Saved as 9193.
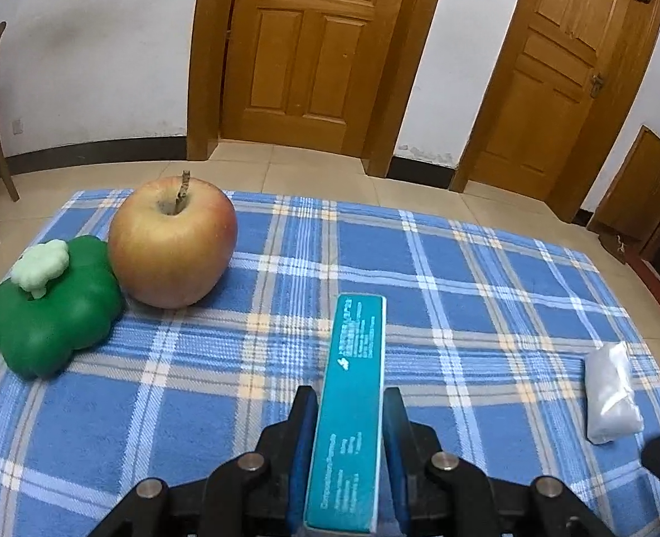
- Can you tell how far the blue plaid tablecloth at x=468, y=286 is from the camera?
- 229 mm
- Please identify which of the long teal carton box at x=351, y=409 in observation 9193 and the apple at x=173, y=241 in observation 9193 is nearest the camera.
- the long teal carton box
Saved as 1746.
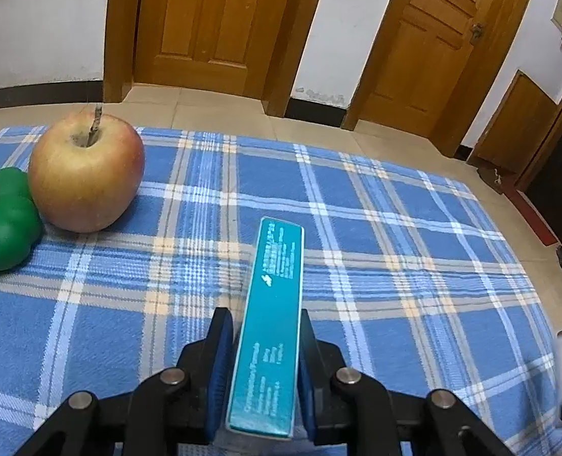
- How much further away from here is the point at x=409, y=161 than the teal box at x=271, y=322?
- 1638 mm
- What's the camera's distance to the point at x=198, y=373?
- 76 mm
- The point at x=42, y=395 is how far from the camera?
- 90 mm
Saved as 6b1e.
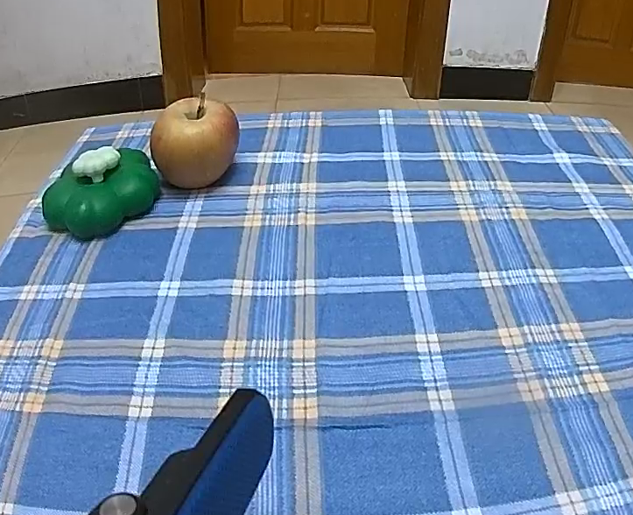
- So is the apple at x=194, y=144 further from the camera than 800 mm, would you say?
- no
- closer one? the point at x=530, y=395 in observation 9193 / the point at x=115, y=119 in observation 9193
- the point at x=530, y=395 in observation 9193
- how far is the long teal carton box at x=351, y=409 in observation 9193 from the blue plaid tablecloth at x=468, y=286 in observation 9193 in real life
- 166 mm
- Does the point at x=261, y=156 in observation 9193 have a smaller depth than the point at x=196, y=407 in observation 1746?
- no
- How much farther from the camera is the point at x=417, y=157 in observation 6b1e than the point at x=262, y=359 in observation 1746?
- 350 mm
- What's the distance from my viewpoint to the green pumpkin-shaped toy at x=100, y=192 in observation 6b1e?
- 367 mm
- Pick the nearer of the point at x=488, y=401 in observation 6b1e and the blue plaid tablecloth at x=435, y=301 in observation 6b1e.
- the point at x=488, y=401 in observation 6b1e
